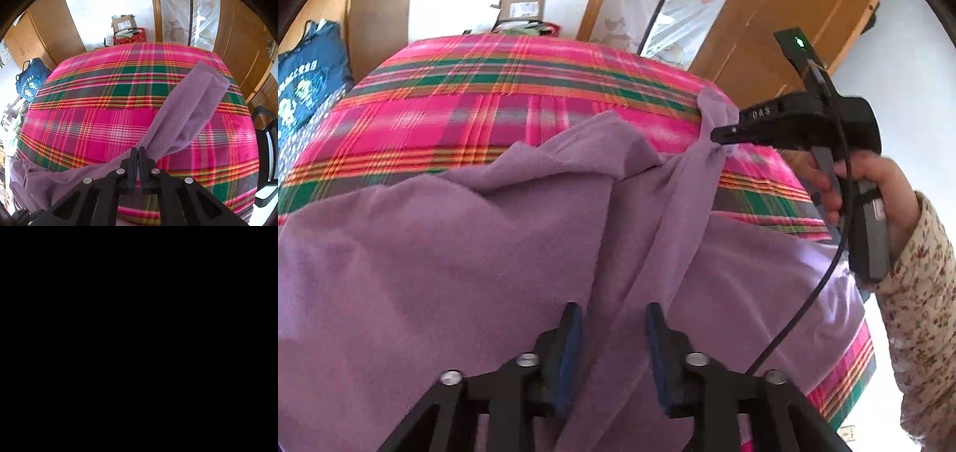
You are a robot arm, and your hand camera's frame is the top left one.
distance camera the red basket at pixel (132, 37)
around 0.751 m
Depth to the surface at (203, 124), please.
around 0.161 m
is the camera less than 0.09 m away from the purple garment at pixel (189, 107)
no
